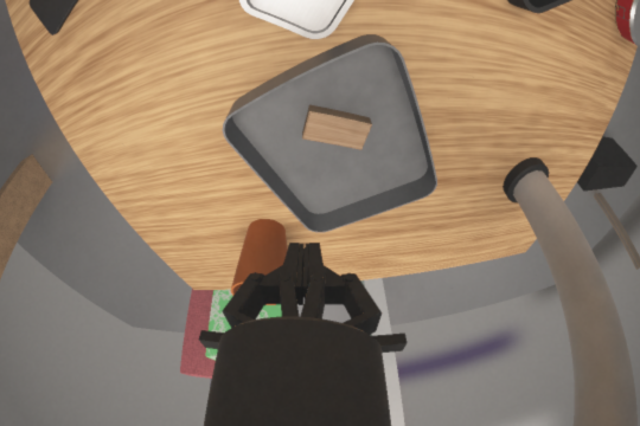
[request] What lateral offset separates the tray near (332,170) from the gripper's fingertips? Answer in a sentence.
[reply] My estimate is 2.3 cm to the right.
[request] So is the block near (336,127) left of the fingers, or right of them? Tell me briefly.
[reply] My answer: right.
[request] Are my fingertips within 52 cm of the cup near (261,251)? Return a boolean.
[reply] True
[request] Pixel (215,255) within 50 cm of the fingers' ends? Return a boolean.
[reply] True
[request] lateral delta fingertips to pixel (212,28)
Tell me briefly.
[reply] 9.1 cm to the left, more or less.
